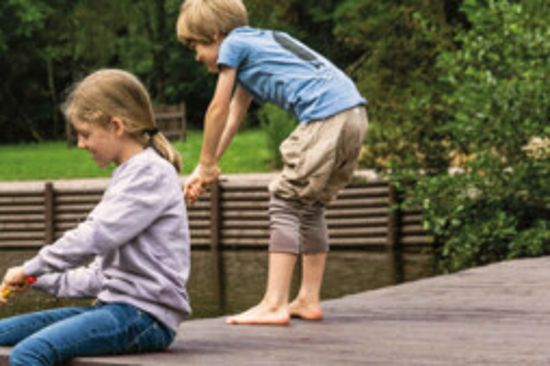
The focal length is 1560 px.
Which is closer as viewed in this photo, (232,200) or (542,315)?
(542,315)

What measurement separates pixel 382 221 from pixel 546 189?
16.7ft

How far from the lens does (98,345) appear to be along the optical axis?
5859mm

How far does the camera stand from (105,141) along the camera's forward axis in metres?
5.89

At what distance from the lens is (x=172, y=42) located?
60.0 meters

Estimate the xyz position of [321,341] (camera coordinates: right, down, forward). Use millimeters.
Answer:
(195, 665, 6595)

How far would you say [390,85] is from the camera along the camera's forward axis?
30653mm

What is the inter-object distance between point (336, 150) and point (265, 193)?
15.4 meters

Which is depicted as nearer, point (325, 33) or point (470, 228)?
point (470, 228)

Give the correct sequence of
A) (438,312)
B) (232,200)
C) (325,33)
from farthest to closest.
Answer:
(325,33) → (232,200) → (438,312)

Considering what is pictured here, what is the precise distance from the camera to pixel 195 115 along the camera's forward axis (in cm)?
6214

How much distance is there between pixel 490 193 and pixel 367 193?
485 centimetres

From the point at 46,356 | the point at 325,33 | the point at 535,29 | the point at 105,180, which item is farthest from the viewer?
the point at 325,33

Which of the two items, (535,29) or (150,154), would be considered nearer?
(150,154)

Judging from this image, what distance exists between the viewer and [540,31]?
1699 centimetres

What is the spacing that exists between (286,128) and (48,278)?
22.3m

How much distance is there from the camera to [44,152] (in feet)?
142

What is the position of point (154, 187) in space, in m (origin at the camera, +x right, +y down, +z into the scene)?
(-0.45, 0.02, 5.82)

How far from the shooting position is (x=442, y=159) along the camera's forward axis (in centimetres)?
1935

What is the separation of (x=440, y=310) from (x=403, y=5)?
24.1 m

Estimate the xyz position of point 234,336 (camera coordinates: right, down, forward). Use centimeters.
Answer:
(-17, 66, 671)

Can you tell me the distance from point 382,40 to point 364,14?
7.82m

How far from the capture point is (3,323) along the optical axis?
6.09 m
